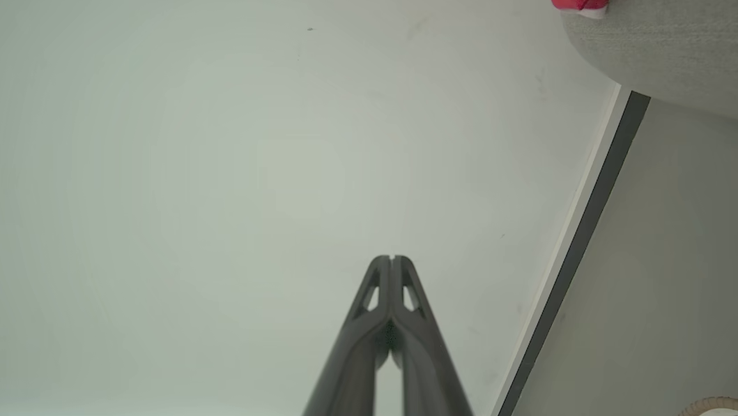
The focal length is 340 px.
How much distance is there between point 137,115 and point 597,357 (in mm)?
963

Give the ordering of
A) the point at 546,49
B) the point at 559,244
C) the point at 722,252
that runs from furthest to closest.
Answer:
the point at 559,244 > the point at 546,49 > the point at 722,252

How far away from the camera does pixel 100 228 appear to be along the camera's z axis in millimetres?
688

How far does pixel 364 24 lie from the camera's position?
54.3 centimetres

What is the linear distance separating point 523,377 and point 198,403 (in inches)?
35.66

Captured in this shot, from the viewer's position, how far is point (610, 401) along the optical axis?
1.893 ft

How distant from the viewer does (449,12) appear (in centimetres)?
53.4

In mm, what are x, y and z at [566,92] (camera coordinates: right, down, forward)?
(337, -198, 577)

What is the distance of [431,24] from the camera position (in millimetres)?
540

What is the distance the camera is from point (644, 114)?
58.5 centimetres

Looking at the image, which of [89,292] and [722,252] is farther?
[89,292]

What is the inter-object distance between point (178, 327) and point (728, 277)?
103.1 cm

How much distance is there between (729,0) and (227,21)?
22.61 inches

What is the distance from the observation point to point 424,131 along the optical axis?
0.608 meters

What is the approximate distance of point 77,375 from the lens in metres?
0.858

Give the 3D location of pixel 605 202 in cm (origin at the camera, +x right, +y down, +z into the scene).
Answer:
(48.1, -1.3, 65.9)

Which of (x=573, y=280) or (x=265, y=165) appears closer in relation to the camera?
(x=265, y=165)
